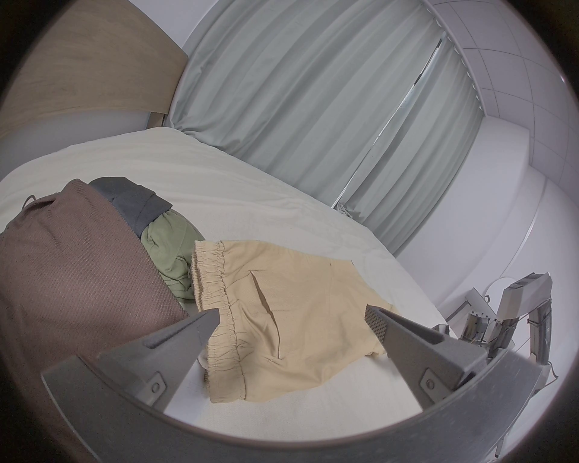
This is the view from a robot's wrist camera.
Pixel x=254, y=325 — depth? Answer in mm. 143
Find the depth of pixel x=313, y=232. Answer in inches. 22.5
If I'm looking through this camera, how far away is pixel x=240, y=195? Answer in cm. 48.2
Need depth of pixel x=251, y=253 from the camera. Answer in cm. 20.3
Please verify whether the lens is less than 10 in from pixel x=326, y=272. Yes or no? no
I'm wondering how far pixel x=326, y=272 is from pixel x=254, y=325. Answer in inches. 9.4
